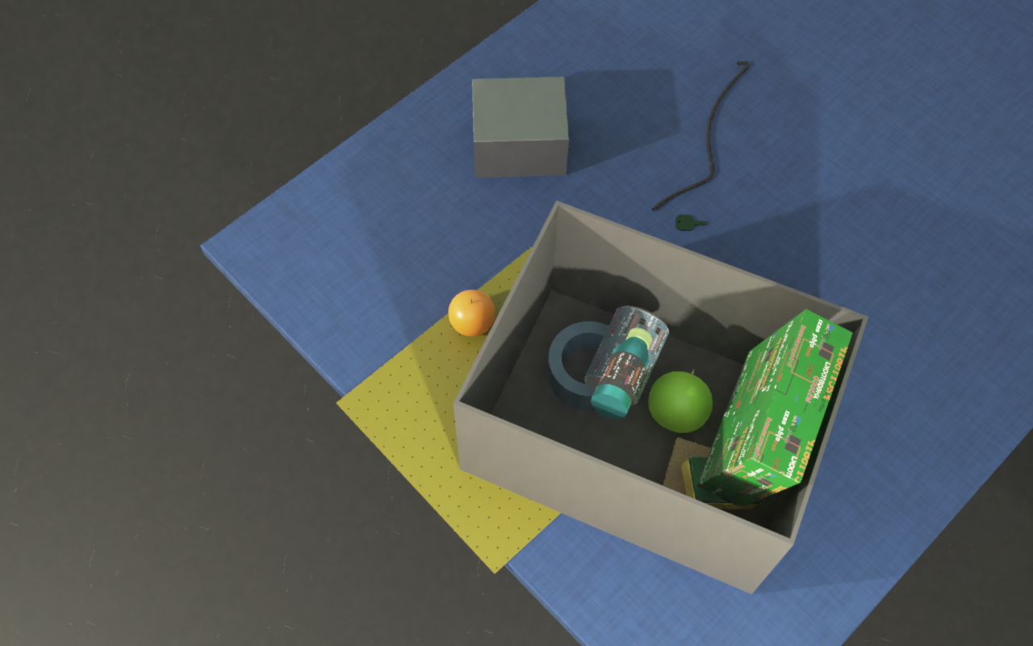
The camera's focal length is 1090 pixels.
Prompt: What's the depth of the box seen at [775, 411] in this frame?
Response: 1.19 m

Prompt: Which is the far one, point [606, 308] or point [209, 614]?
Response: point [209, 614]

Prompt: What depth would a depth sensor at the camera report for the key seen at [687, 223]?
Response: 1.60 m

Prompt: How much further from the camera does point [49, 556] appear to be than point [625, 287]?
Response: 0.61 m

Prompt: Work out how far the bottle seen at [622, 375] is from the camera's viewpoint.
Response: 1.29 m

